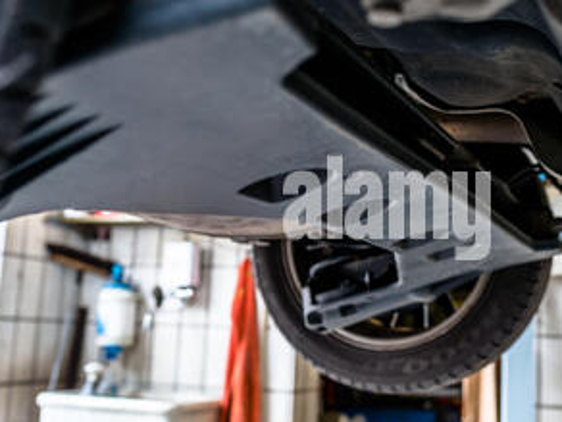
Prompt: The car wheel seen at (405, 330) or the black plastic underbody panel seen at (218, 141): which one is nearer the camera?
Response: black plastic underbody panel

